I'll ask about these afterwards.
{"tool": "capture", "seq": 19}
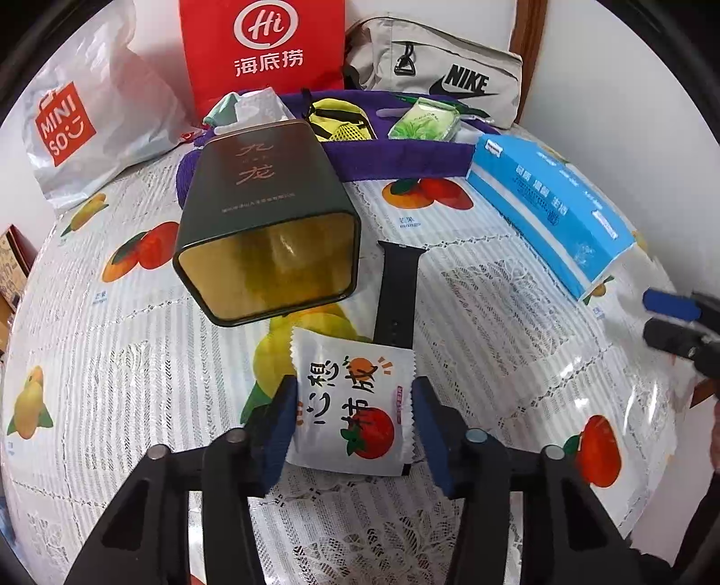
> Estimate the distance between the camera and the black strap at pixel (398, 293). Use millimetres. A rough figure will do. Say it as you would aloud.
one hundred fifty-eight millimetres
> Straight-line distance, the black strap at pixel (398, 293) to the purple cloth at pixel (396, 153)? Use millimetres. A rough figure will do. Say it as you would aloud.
one hundred thirty-one millimetres
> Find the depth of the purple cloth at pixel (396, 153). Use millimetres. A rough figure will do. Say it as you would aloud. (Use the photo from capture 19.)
two hundred four millimetres
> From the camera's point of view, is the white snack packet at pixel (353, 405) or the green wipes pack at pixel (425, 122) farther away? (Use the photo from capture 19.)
the green wipes pack
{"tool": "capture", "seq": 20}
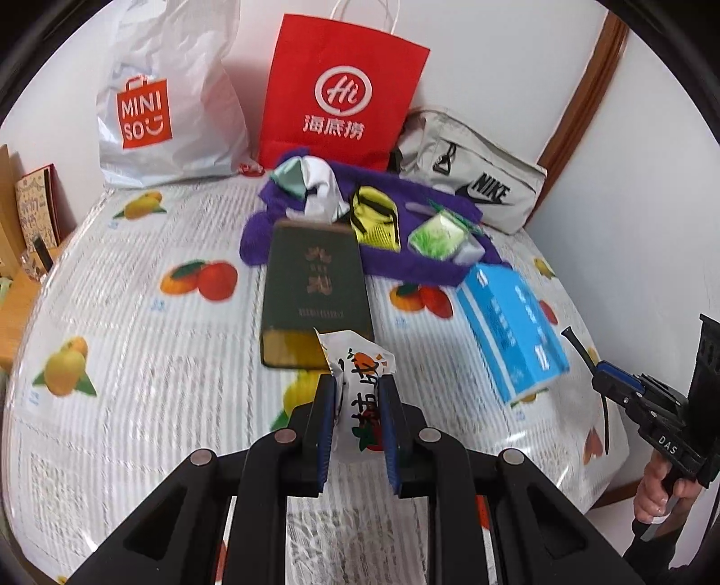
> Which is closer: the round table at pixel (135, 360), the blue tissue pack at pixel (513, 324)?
the round table
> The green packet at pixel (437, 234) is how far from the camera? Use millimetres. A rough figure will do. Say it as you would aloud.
three hundred forty millimetres
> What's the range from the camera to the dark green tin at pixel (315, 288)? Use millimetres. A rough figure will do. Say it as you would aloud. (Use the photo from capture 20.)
one hundred ninety-seven millimetres
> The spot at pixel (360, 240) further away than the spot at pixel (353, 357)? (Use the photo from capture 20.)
yes
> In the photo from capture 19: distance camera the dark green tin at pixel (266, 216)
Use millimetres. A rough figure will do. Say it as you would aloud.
ninety-seven millimetres
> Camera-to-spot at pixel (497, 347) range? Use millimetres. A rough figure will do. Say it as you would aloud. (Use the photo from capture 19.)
one hundred forty-one millimetres
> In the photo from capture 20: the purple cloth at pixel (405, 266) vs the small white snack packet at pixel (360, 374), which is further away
the purple cloth
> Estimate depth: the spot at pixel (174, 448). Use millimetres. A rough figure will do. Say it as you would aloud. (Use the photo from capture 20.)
one hundred fifty-two millimetres
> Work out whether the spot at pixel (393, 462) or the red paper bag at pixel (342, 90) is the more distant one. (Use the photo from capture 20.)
the red paper bag at pixel (342, 90)
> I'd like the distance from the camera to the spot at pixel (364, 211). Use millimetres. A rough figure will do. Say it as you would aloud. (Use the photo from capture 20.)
three hundred forty-five millimetres
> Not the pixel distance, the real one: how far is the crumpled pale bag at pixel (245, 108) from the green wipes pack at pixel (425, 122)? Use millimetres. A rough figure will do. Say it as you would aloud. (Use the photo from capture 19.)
one hundred seventy-six millimetres
